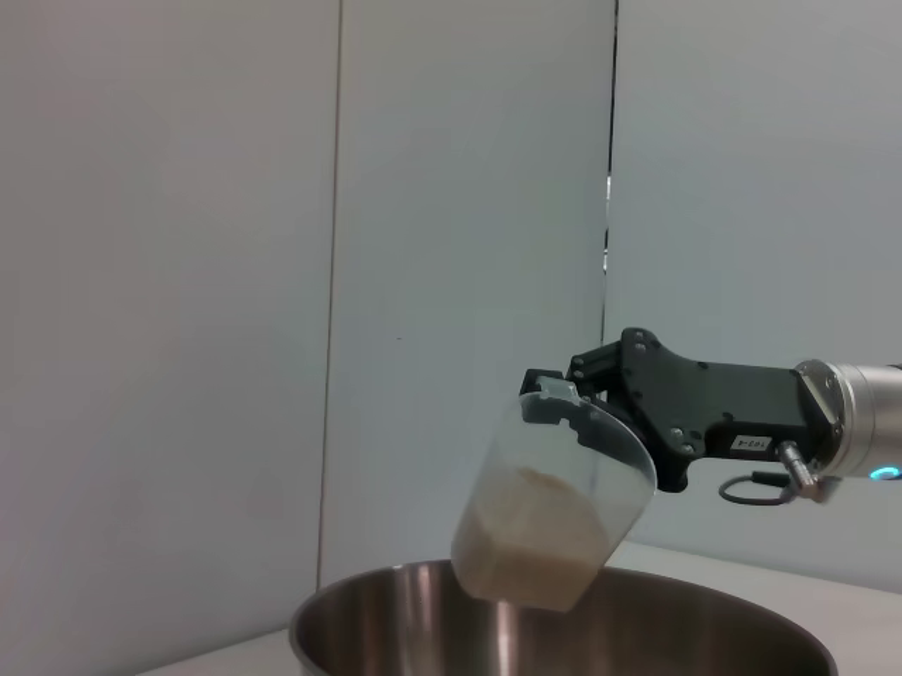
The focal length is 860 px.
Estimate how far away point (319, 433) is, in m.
0.666
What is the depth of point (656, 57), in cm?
100.3
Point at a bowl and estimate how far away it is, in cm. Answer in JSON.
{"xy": [565, 627], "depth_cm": 47.1}
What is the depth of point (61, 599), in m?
0.512
